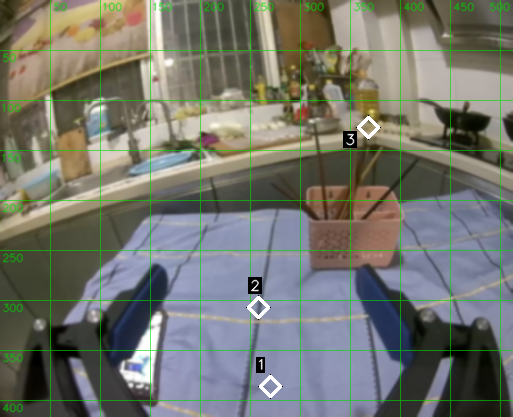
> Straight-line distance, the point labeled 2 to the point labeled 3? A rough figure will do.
Roughly 107 centimeters
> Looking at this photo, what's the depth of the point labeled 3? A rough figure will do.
Roughly 103 centimeters
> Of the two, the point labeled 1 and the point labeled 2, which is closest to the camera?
The point labeled 1
